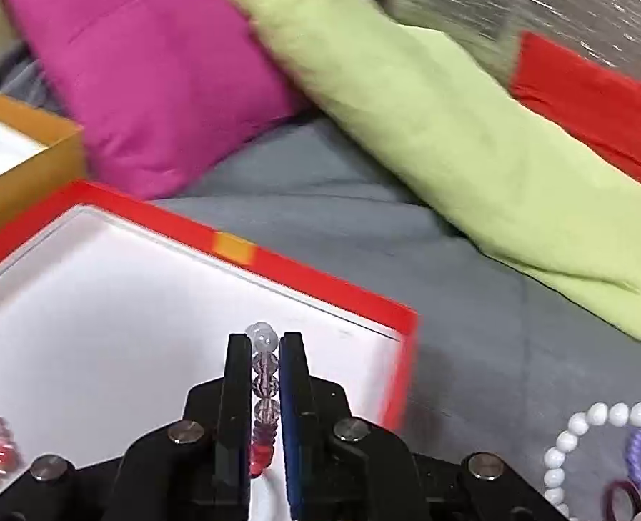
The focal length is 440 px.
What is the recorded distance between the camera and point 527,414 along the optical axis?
0.945 feet

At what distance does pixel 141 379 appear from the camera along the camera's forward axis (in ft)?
0.720

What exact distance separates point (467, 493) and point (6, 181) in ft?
0.999

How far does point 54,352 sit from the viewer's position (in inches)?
8.37

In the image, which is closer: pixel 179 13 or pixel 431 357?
pixel 431 357

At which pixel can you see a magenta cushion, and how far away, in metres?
(144, 43), 0.337 metres

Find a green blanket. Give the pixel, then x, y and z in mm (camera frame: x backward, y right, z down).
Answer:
(494, 186), at (-400, 171, -68)

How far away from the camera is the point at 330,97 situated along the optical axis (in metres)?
0.403

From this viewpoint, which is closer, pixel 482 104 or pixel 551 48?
pixel 482 104

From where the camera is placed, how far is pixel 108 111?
323 mm

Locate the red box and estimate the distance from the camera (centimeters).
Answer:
[391, 315], 27.7 centimeters

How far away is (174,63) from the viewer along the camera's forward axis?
0.353 meters

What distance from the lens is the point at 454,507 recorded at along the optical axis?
7.0 centimetres

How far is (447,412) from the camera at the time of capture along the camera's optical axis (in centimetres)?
27.2

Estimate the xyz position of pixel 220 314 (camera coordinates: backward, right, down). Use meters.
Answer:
(-0.269, -0.062, 0.034)

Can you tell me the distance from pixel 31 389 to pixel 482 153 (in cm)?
41.5

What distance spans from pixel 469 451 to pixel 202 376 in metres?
0.174

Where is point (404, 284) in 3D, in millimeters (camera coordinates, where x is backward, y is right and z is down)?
(-355, 69, 20)

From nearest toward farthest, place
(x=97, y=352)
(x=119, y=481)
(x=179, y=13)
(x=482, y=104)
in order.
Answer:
(x=119, y=481) → (x=97, y=352) → (x=179, y=13) → (x=482, y=104)

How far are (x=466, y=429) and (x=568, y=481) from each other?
9.6 centimetres
